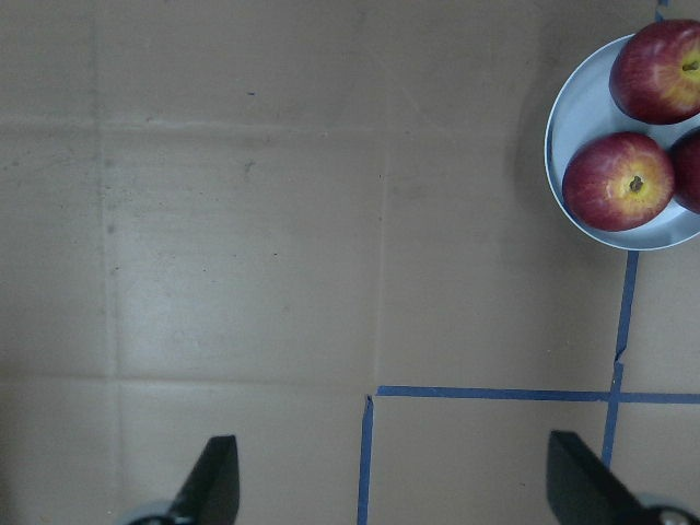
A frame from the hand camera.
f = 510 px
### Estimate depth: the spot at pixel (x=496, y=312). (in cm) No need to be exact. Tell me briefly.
The depth of the spot at pixel (x=496, y=312) is 48 cm.

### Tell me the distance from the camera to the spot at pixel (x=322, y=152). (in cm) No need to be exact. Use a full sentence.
In this image, the depth of the spot at pixel (x=322, y=152) is roughly 45 cm.

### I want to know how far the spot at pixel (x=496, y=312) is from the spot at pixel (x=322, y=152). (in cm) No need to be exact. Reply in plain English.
Straight-line distance, the spot at pixel (x=496, y=312) to the spot at pixel (x=322, y=152): 22 cm.

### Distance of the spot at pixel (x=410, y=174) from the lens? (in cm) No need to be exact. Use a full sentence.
The spot at pixel (x=410, y=174) is at a depth of 45 cm.

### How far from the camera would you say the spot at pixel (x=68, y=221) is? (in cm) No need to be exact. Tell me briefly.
The spot at pixel (x=68, y=221) sits 46 cm from the camera.

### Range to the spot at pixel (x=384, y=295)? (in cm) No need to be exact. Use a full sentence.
The camera sees the spot at pixel (x=384, y=295) at a depth of 47 cm.

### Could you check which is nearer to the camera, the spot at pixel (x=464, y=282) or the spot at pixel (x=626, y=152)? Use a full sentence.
The nearer to the camera, of the spot at pixel (x=464, y=282) and the spot at pixel (x=626, y=152), is the spot at pixel (x=626, y=152).

